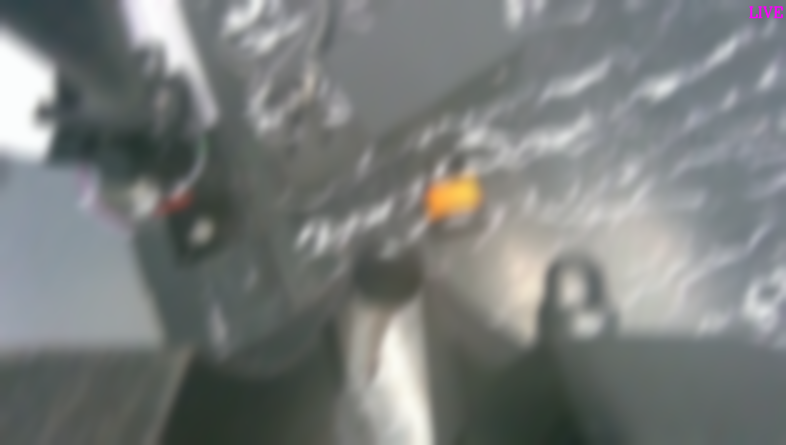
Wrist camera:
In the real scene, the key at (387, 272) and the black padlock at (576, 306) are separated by 23.8 centimeters, point to point.
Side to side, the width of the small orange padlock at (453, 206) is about 4.3 centimeters.
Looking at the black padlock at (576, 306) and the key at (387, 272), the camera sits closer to the key.
